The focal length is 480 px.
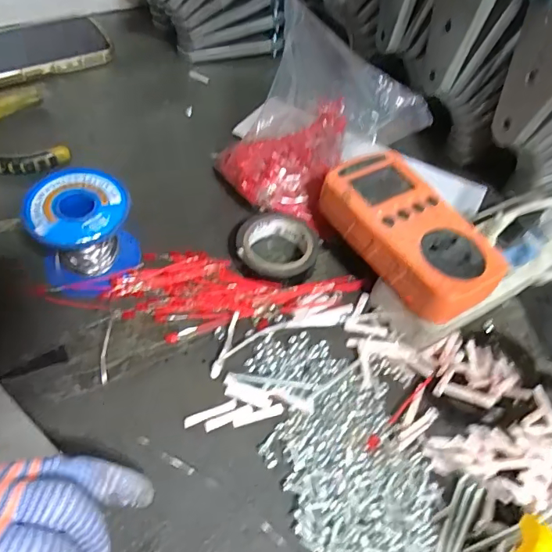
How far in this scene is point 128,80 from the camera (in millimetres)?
502

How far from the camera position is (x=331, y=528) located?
26.3cm

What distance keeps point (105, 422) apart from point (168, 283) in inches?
3.98

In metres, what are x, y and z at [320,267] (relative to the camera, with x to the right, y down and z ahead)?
(0.035, -0.007, 0.376)

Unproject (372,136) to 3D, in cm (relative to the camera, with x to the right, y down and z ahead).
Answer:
(7.3, -10.5, 35.9)

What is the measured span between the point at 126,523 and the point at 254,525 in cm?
6.7

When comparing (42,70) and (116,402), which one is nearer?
(116,402)

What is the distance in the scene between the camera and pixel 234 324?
0.324m

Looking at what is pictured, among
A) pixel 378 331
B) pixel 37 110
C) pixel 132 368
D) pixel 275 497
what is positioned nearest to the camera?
pixel 275 497

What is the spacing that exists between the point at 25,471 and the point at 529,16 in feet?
1.354

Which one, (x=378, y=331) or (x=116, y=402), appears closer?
(x=116, y=402)

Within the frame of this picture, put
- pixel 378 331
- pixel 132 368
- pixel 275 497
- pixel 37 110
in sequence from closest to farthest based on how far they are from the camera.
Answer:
pixel 275 497, pixel 132 368, pixel 378 331, pixel 37 110

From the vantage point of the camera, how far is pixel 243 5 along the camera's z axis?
47.5 cm

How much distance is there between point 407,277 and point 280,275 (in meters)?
0.090

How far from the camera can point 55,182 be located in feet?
1.005

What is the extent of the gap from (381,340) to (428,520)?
0.111m

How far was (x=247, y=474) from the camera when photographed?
27.8 cm

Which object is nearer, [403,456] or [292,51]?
[403,456]

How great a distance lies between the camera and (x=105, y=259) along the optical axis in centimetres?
33.5

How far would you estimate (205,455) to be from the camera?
280 mm

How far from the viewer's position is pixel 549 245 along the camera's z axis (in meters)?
0.373

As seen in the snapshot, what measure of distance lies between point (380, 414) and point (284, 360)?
2.74 inches

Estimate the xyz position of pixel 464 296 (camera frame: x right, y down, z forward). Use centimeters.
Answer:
(11.3, 1.2, 28.9)
